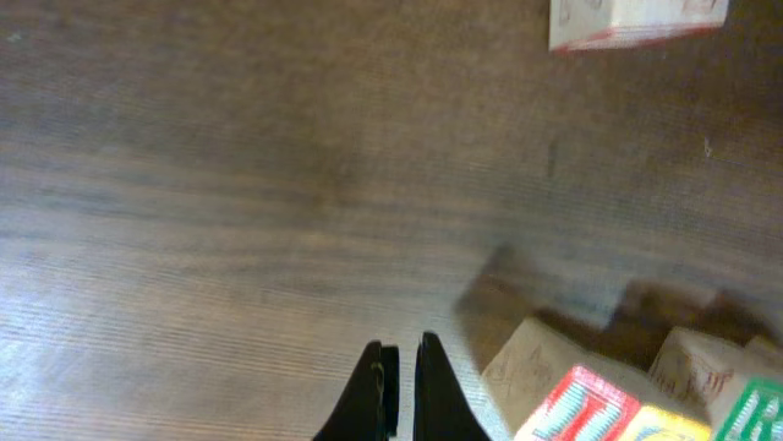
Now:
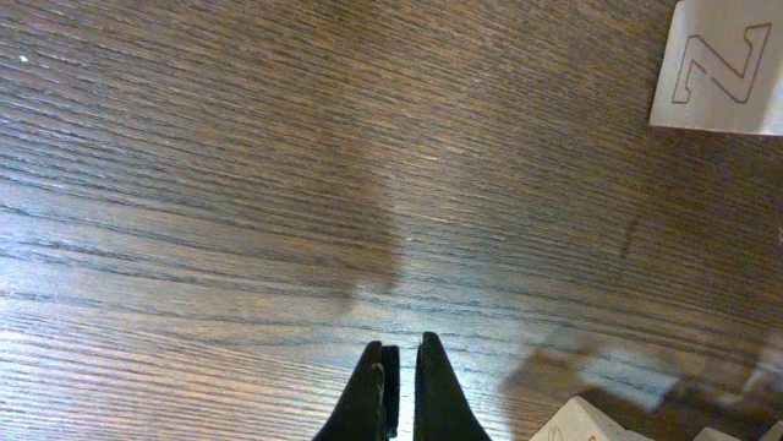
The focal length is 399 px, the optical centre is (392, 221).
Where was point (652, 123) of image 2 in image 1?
[551, 47]
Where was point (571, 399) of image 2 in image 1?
[525, 322]
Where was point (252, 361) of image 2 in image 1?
[222, 288]
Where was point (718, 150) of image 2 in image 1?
[624, 68]
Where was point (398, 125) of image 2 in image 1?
[318, 68]
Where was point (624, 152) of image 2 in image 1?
[531, 77]
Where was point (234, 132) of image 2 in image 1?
[181, 85]
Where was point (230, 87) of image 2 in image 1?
[174, 47]
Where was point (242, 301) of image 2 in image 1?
[204, 234]
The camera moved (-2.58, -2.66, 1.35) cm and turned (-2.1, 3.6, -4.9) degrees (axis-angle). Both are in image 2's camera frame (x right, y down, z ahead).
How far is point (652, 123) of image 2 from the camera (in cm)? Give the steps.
Match in image 1: (551, 47)
Lens distortion: small
Without the rotation = (551, 47) rotated by (2.1, -3.6, 4.9) degrees = (540, 47)
Parallax in x = 540 − 652 = -112 px
Pixels from centre = 540 − 392 = 148 px
Depth = (focal length × move right − pixels from centre × move ahead) ÷ parallax = (399 × (-2.58) − 148 × 1.35) ÷ (-112) = (-1029.42 − 199.8) ÷ (-112) = -1229.22 ÷ (-112) = 11.0 cm
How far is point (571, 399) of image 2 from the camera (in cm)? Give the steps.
Match in image 1: (525, 322)
Lens distortion: small
Without the rotation = (525, 322) rotated by (2.1, -3.6, 4.9) degrees = (488, 315)
Parallax in y = 315 − 399 = -84 px
Pixels from centre = 315 − 221 = 94 px
Depth = (focal length × move down − pixels from centre × move ahead) ÷ parallax = (399 × (-2.66) − 94 × 1.35) ÷ (-84) = (-1061.34 − 126.9) ÷ (-84) = -1188.24 ÷ (-84) = 14.1 cm
